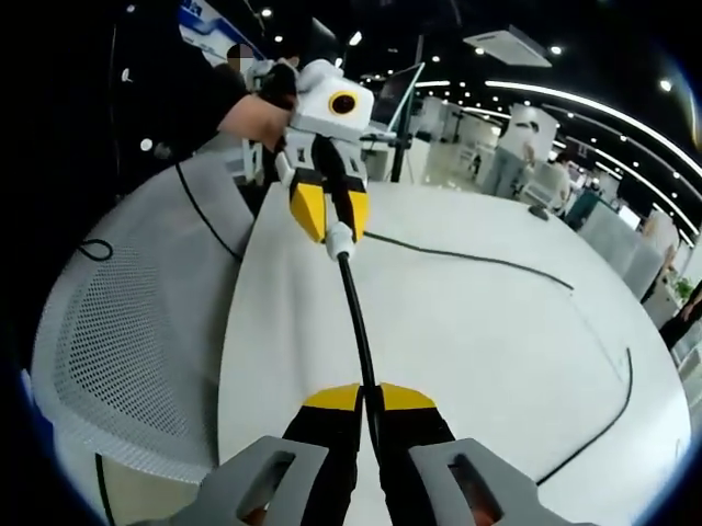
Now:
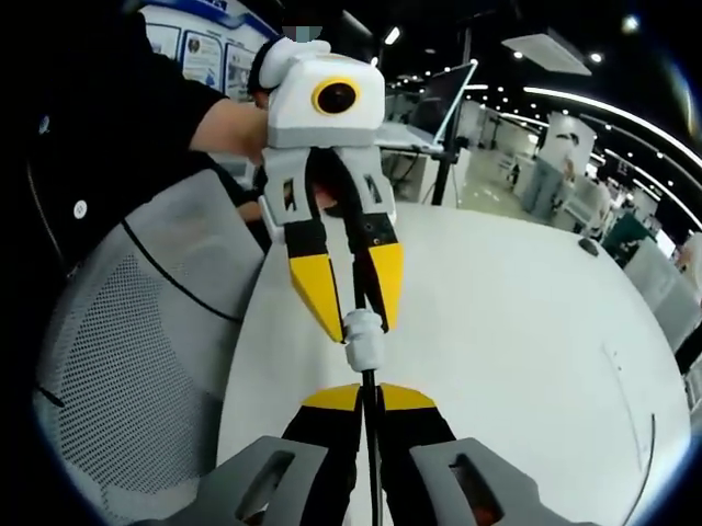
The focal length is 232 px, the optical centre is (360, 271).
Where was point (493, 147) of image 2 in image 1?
[455, 141]
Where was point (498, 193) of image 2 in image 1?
[460, 183]
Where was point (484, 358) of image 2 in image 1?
[437, 274]
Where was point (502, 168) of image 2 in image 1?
[464, 159]
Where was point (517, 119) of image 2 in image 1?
[479, 113]
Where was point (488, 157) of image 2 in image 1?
[450, 150]
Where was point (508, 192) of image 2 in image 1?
[470, 182]
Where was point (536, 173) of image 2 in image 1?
[497, 161]
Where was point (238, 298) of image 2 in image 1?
[240, 246]
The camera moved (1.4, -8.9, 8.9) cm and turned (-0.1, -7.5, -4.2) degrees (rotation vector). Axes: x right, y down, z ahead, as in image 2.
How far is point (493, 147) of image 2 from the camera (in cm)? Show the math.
Match in image 1: (455, 141)
Lens distortion: too large to triangulate
Depth by eye ≈ 416.3 cm
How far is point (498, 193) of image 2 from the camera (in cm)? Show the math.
Match in image 1: (460, 183)
Lens distortion: too large to triangulate
Depth by eye ≈ 340.6 cm
